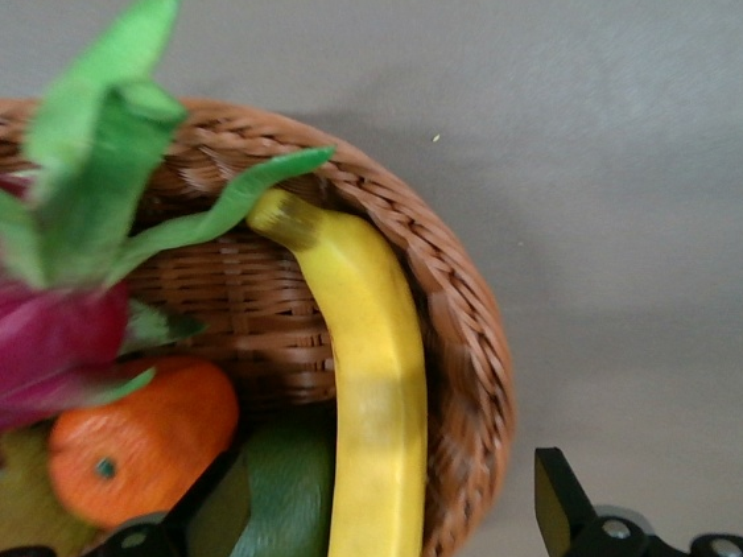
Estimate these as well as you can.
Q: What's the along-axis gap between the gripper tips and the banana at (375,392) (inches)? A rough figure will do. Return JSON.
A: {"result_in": 2}
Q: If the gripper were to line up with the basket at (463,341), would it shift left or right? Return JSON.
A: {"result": "right"}
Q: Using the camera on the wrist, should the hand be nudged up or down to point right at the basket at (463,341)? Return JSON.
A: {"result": "up"}
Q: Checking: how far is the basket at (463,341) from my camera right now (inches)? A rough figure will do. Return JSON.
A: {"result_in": 8}
